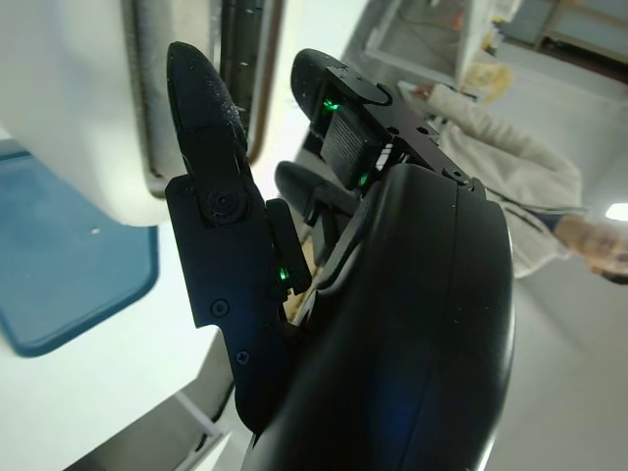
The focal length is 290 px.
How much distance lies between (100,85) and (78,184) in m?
0.063

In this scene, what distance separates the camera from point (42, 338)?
0.332 metres

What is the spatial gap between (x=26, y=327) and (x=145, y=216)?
0.283 m

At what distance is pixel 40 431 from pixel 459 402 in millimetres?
601

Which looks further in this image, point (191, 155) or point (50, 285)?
point (50, 285)

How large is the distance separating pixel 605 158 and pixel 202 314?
4.727m

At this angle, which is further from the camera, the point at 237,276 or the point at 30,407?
the point at 30,407

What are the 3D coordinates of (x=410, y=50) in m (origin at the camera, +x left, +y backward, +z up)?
(-0.864, -2.357, 1.445)

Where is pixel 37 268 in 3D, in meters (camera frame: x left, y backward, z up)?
(0.263, -0.288, -0.038)

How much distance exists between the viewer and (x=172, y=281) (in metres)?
0.480

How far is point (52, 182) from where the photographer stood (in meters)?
0.259

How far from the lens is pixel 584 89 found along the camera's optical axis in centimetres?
318.3

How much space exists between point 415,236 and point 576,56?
4.668 metres

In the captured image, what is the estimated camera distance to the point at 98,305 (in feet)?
1.236

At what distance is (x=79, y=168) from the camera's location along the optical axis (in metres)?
0.137

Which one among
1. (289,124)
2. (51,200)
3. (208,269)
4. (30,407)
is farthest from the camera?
(289,124)

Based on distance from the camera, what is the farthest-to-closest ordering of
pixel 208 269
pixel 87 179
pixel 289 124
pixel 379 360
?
pixel 289 124 > pixel 87 179 > pixel 208 269 > pixel 379 360

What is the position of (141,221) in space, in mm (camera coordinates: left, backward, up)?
(87, -159, 5)

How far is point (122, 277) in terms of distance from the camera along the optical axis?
385 mm

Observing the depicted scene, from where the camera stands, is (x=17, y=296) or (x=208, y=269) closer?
(x=208, y=269)

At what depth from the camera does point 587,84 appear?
3161mm

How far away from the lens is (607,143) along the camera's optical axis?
10.450 ft

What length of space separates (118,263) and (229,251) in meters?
0.363
